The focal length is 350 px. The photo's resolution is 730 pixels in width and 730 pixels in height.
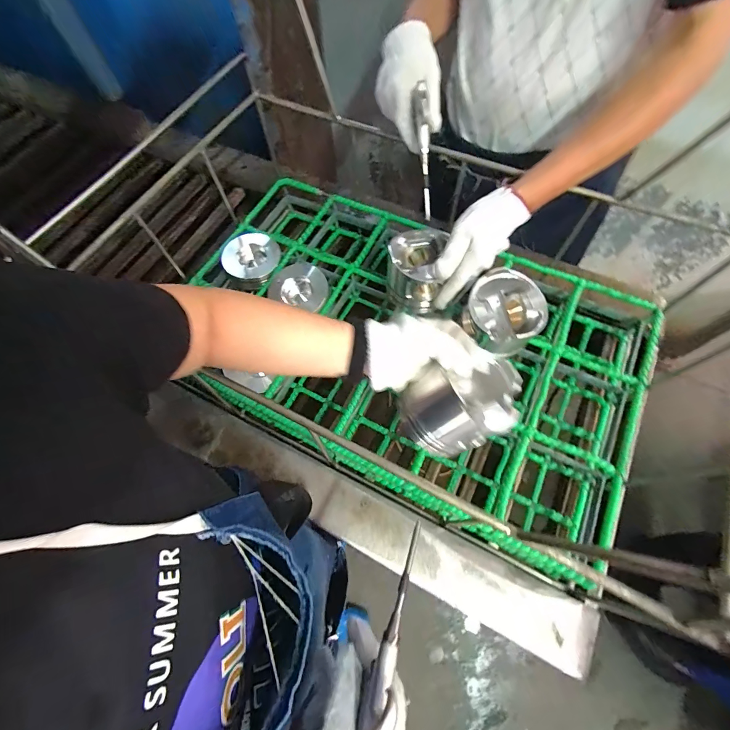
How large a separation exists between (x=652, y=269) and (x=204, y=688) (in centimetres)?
147.9

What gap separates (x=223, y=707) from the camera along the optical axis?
204mm

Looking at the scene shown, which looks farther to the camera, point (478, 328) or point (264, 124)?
point (264, 124)

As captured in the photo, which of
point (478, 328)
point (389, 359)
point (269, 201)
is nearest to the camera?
point (389, 359)

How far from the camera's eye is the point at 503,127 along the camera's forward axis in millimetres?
567

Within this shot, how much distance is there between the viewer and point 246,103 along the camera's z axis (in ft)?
2.056

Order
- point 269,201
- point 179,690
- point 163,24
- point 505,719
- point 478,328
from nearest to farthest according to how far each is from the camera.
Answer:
point 179,690 < point 478,328 < point 269,201 < point 163,24 < point 505,719

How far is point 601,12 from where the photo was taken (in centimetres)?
43.0

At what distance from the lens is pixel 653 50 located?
0.448 m

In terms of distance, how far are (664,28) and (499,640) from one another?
1.387 meters

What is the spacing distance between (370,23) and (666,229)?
101.3cm

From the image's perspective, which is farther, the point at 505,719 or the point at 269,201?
the point at 505,719

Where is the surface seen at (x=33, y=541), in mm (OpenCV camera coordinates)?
(-135, 72, 144)

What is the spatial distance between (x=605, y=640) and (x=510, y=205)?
123.8 centimetres

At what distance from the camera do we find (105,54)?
1.033 meters

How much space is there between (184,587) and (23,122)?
60.54 inches

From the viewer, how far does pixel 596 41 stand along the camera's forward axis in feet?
1.491

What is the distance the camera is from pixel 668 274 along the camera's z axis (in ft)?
3.720

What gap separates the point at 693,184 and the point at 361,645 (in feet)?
4.150

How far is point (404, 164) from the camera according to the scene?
128.3 cm

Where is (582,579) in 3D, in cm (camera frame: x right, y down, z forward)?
(27.4, 27.1, 44.5)

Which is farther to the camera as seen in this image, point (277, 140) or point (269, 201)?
point (277, 140)

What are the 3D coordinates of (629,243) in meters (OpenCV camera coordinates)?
(0.832, -0.382, 1.110)
